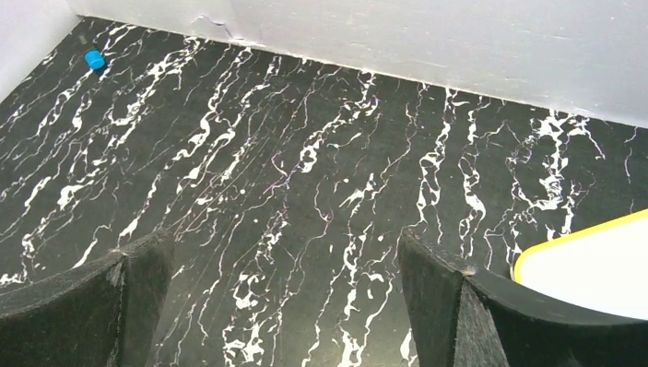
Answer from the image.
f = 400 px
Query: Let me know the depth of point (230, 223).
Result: About 0.499 meters.
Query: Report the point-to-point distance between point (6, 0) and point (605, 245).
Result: About 0.935 meters.
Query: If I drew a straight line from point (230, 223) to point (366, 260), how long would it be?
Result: About 0.175 meters.
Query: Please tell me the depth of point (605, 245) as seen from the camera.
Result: About 0.357 meters.
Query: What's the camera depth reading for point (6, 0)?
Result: About 0.669 meters.
